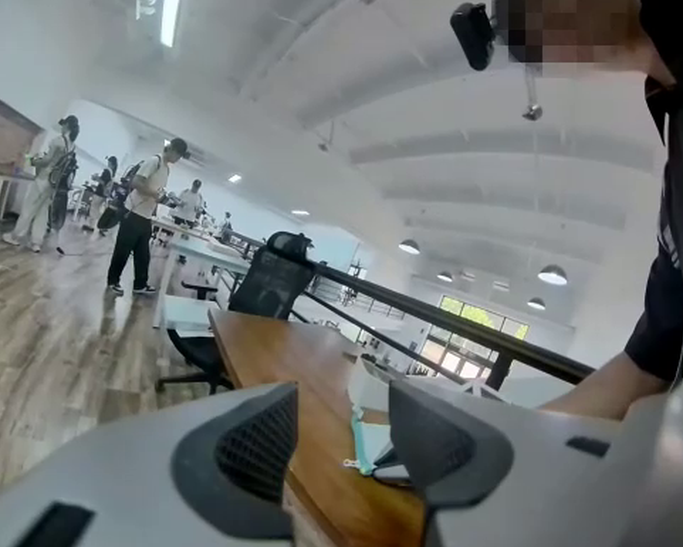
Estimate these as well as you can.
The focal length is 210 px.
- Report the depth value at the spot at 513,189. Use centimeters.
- around 321.1cm
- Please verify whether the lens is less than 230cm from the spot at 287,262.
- yes
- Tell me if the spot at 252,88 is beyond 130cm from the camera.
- yes
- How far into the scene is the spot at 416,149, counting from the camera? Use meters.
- around 3.470m
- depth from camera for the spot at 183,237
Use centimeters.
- around 188.4cm
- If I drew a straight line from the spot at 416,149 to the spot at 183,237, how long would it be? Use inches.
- around 152.1in
